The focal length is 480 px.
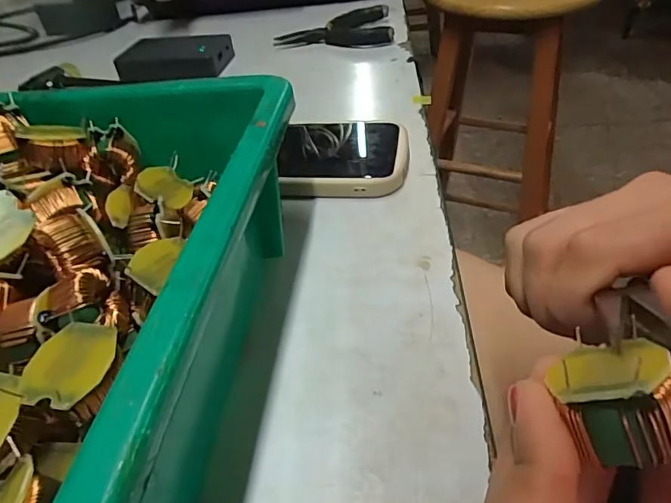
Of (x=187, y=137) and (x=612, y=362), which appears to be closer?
(x=612, y=362)

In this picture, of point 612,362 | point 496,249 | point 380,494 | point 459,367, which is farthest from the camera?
point 496,249

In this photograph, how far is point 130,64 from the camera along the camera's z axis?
470 millimetres

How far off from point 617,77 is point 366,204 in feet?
7.594

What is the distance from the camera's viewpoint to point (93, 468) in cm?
9.6

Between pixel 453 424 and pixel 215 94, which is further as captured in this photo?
pixel 215 94

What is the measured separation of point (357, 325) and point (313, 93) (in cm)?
29.0

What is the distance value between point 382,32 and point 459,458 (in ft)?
1.410

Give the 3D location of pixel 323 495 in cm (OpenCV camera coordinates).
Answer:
(-0.4, 8.4, 16.5)

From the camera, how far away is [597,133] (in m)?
1.778

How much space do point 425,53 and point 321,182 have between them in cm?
244.9

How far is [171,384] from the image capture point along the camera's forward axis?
11.3 centimetres

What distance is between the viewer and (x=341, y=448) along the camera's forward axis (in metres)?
0.175

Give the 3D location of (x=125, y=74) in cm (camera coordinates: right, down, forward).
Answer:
(-21.0, -17.8, 47.8)

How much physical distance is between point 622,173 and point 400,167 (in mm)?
1528

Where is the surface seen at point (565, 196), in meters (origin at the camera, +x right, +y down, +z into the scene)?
(0.726, -0.173, 1.506)

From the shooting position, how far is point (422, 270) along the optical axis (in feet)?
0.789

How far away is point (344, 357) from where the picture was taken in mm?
205

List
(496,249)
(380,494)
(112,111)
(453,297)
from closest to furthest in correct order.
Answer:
1. (380,494)
2. (453,297)
3. (112,111)
4. (496,249)

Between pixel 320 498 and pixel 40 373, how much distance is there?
100 mm

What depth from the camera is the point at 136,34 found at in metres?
0.632

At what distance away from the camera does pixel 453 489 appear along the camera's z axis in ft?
0.527
